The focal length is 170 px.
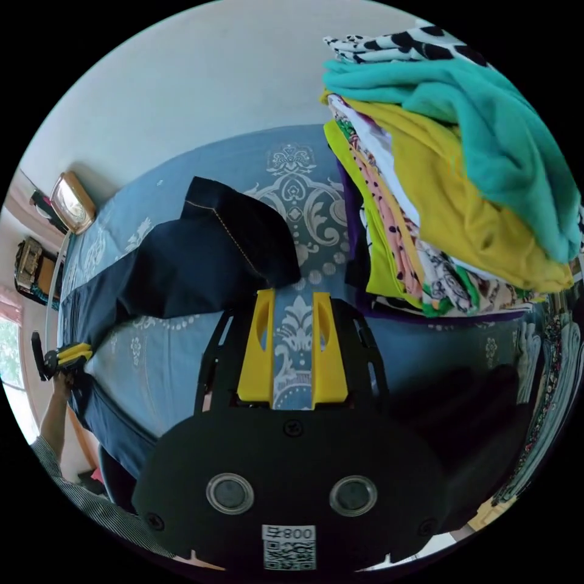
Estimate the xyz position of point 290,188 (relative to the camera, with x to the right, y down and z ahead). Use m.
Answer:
(-0.006, -0.213, 0.294)

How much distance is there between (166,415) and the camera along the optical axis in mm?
242

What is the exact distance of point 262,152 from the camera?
0.328 meters

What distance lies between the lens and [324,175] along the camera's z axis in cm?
29.4

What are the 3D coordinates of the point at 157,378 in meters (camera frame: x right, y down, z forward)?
(-0.281, 0.168, 0.261)

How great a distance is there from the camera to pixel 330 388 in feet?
0.204

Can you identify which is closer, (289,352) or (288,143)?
(289,352)

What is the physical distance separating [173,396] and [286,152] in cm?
58.8

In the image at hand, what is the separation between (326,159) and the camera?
305 millimetres

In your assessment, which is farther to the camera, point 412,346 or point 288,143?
point 288,143

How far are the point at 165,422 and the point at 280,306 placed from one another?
1.170 feet

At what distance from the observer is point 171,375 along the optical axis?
260 millimetres

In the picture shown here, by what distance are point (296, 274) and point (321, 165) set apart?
0.263m

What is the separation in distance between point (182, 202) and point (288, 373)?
1.422 feet

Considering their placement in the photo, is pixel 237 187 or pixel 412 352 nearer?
pixel 412 352

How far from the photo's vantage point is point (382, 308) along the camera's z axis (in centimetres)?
18.6

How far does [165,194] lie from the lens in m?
0.337

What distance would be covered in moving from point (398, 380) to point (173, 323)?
15.86 inches

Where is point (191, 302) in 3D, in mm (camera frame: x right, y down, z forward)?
(-175, 9, 262)

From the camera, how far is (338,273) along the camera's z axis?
0.249 meters

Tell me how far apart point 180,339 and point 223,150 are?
498 millimetres
